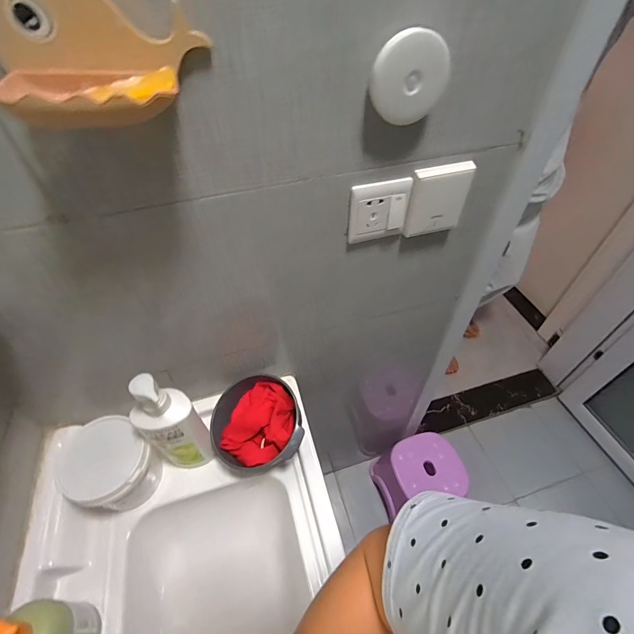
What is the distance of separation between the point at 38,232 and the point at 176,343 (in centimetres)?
25.8

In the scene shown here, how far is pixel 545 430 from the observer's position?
4.727ft

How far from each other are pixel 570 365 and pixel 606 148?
83.6 centimetres

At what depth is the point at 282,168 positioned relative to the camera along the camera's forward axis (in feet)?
1.29

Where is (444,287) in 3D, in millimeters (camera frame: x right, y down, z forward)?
(244, -56, 659)

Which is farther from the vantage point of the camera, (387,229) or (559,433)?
(559,433)

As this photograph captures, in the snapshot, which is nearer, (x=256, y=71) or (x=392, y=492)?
(x=256, y=71)

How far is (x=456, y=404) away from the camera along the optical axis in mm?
1485

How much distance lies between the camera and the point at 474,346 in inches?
65.06

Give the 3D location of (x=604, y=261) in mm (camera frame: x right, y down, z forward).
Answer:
(1053, -205, 1261)

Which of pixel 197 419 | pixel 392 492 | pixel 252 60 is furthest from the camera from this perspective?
pixel 392 492

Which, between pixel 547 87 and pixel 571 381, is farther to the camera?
pixel 571 381

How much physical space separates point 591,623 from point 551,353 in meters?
1.66

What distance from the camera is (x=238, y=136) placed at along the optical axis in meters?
0.36

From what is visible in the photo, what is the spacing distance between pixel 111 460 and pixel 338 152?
22.06 inches

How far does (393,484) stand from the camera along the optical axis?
1.13 meters

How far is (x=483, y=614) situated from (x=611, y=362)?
148.4 cm

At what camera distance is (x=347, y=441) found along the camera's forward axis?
4.603ft

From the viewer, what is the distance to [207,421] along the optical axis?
0.62 m

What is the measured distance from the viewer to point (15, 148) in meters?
0.31

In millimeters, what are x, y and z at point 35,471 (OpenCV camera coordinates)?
(-471, 259, 575)

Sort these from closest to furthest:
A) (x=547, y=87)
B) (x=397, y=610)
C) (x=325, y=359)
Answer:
(x=397, y=610) < (x=547, y=87) < (x=325, y=359)

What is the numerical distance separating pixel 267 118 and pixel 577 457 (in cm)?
167.5
